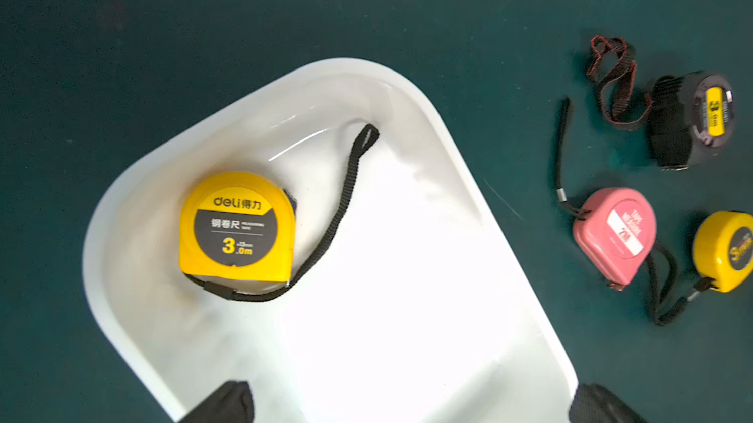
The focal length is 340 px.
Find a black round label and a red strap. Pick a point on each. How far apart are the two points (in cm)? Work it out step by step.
Black round label: pixel (742, 241), depth ≈ 27.6 cm
Red strap: pixel (621, 76), depth ≈ 25.5 cm
Gap across the image ≈ 16.4 cm
Depth gap = 27.6 - 25.5 = 2.1 cm
Distance = sqrt(gap across the image^2 + depth gap^2) = sqrt(16.4^2 + 2.1^2) = 16.5 cm
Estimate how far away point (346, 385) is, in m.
0.220
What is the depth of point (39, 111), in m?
0.174
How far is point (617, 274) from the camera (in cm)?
25.2
